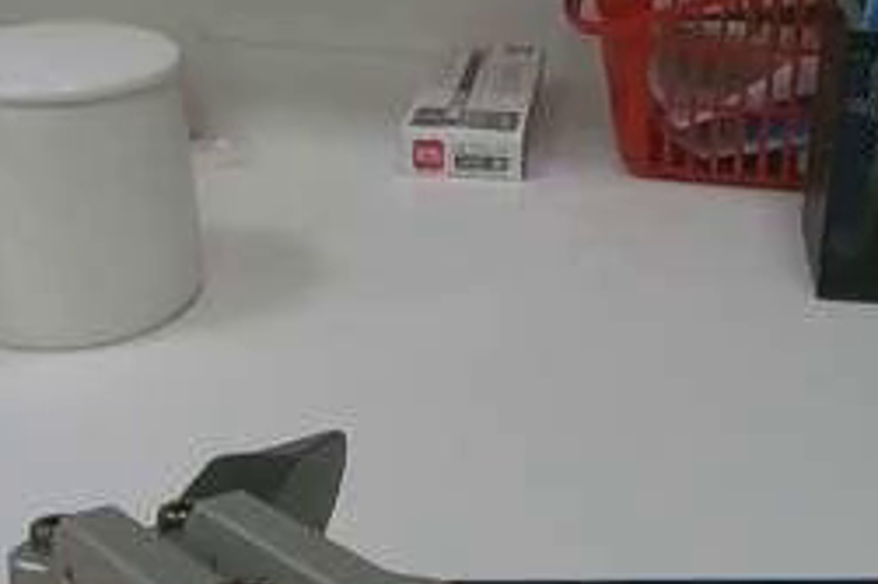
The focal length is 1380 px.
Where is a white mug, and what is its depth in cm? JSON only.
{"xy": [64, 162], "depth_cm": 46.1}
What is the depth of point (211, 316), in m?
0.509
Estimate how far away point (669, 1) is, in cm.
60.2
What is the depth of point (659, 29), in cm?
60.8
